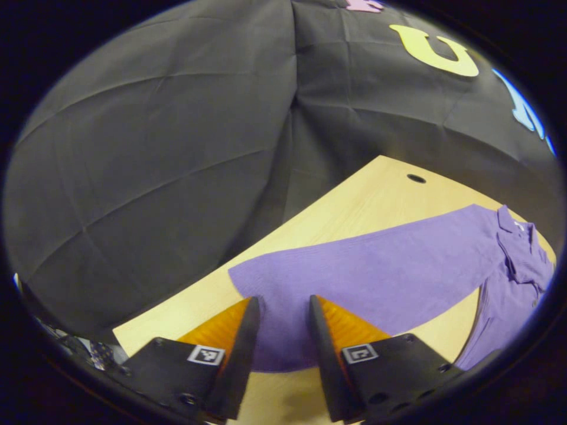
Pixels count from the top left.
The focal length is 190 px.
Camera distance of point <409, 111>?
about 48.3 cm
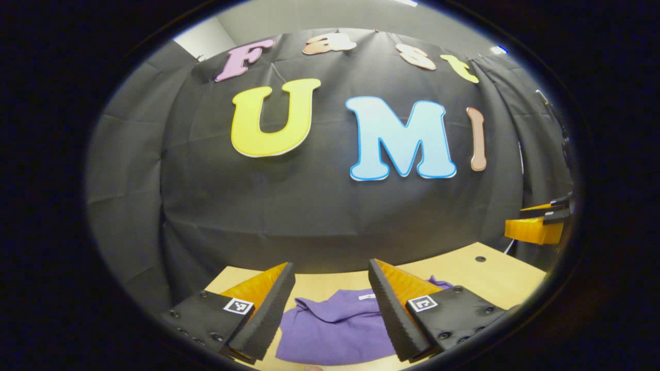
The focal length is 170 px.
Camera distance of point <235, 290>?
about 7.0 cm
